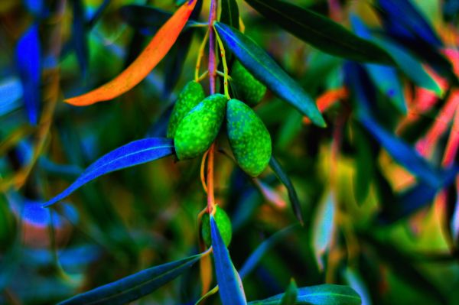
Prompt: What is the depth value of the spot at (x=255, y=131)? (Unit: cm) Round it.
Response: Looks like 22 centimetres.

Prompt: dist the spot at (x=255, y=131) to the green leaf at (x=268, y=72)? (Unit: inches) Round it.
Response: I get 1 inch.

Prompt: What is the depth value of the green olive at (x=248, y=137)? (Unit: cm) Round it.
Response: Approximately 22 centimetres.

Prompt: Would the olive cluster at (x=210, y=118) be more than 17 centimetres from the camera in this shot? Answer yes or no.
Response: yes

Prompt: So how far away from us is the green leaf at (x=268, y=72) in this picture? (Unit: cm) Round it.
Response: 24 centimetres or so.

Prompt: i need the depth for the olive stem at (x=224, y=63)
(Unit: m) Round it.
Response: Roughly 0.23 metres.

